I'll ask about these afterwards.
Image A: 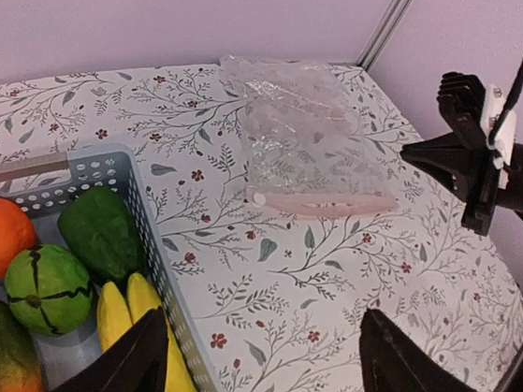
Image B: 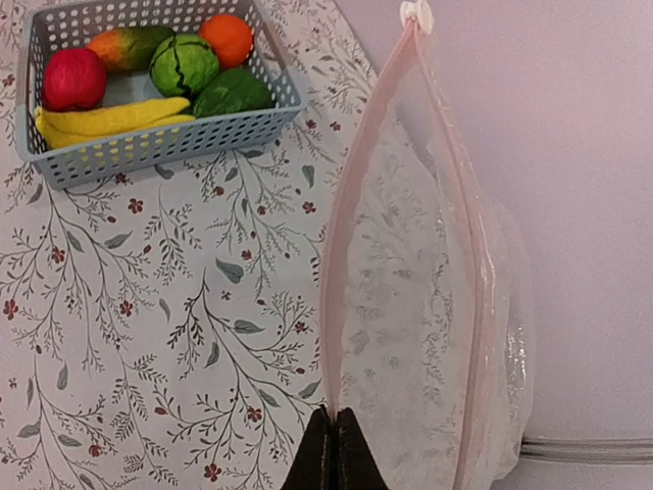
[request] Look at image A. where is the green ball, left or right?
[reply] left
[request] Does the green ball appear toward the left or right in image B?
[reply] left
